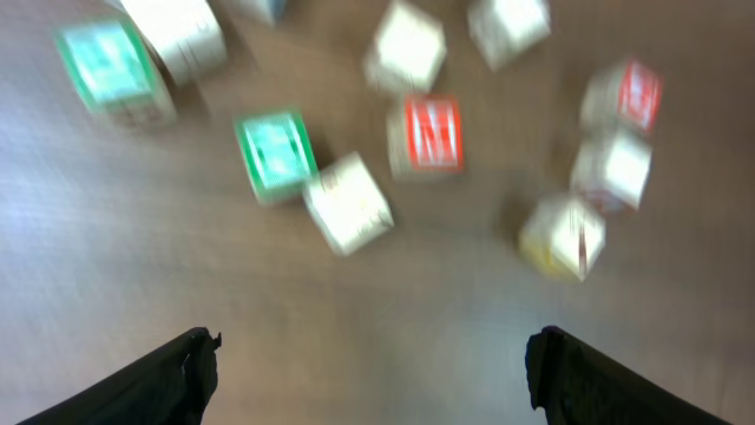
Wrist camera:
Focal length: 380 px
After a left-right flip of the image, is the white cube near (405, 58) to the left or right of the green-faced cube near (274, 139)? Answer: left
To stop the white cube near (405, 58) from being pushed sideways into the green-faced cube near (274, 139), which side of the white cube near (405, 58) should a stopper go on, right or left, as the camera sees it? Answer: left
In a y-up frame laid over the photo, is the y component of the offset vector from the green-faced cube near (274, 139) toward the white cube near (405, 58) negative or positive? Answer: positive
